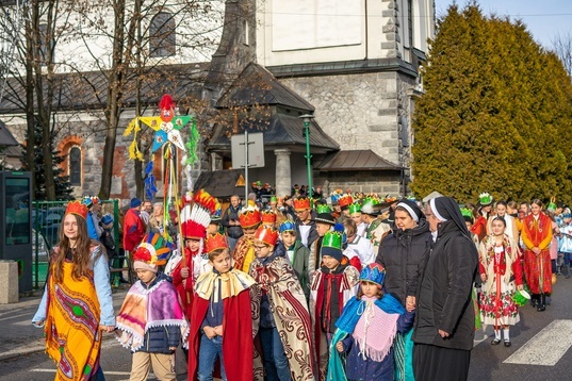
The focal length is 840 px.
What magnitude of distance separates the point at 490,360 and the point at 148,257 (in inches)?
189

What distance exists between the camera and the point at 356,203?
491 inches

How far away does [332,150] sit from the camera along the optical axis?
1333 inches

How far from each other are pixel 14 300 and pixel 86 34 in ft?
36.2

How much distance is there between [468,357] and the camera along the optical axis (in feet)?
20.6

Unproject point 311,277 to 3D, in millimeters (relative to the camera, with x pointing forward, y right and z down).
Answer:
(8714, 265, 900)

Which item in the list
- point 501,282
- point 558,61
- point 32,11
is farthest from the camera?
point 558,61

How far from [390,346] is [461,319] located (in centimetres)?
70

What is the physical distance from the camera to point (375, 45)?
3392 cm

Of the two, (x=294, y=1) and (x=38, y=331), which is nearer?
(x=38, y=331)

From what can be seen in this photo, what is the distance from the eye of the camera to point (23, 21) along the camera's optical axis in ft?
75.5

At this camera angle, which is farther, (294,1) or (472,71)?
(294,1)

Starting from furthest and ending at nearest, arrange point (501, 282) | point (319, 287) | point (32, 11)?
point (32, 11) → point (501, 282) → point (319, 287)

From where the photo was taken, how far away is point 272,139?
101ft

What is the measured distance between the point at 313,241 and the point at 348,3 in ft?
85.9

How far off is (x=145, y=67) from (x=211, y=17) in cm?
445

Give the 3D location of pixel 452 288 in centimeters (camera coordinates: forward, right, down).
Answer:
(616, 121, 72)

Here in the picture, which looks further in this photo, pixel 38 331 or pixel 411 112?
pixel 411 112

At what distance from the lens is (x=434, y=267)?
20.9ft

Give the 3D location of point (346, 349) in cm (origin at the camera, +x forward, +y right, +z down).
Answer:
(682, 49, 129)

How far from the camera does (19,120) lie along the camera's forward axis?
115ft

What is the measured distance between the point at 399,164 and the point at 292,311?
86.7 feet

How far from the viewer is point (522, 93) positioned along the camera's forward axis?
32.5 m
